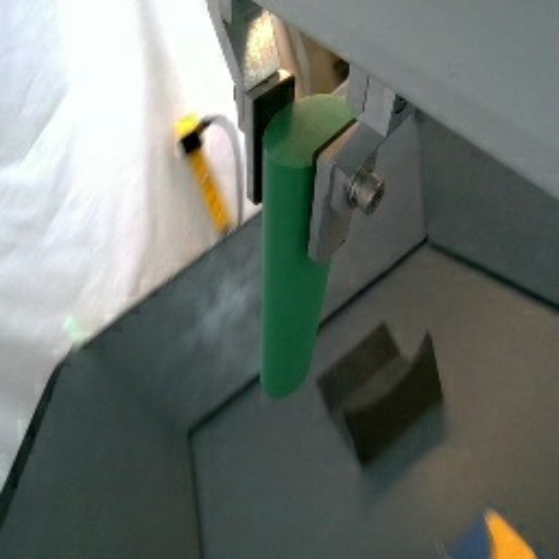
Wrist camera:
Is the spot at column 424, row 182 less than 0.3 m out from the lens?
No

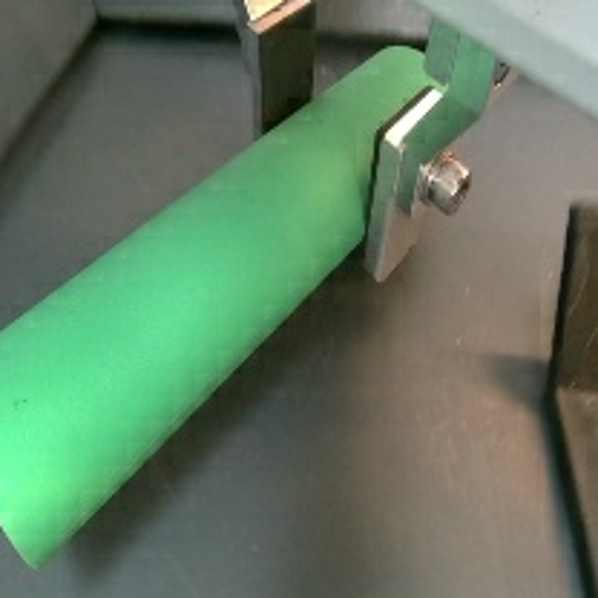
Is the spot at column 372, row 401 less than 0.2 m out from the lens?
Yes

